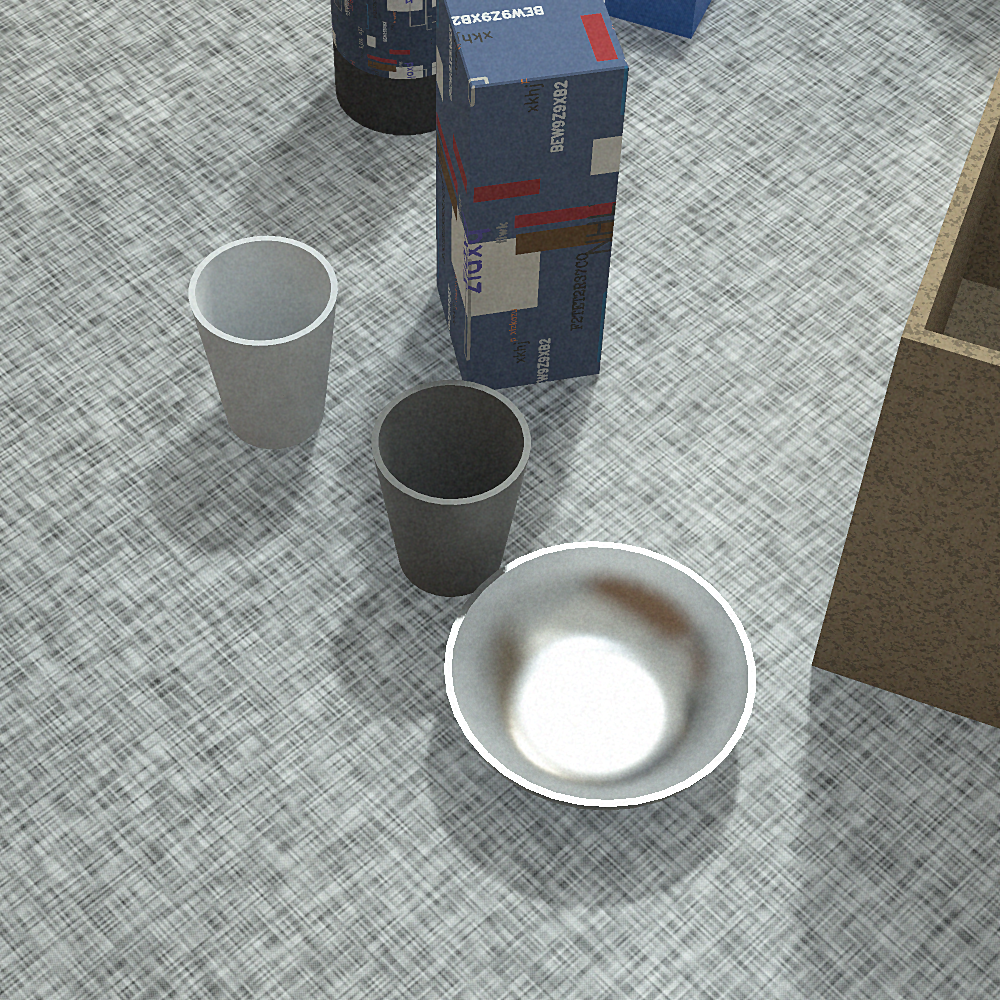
the spot at pixel (487, 437) distance from viewpoint: 90.3 centimeters.
the cup at pixel (267, 306) z distance from camera: 96.2 centimeters.
depth of the box at pixel (526, 184): 88.7 centimeters.
the bowl at pixel (599, 675) observed depth: 89.3 centimeters.
the spot at pixel (625, 208) depth value: 107.2 centimeters.
depth to the spot at pixel (470, 568): 90.1 centimeters.
the spot at pixel (836, 541) camera depth: 94.5 centimeters.
the spot at pixel (558, 368) observed depth: 99.2 centimeters.
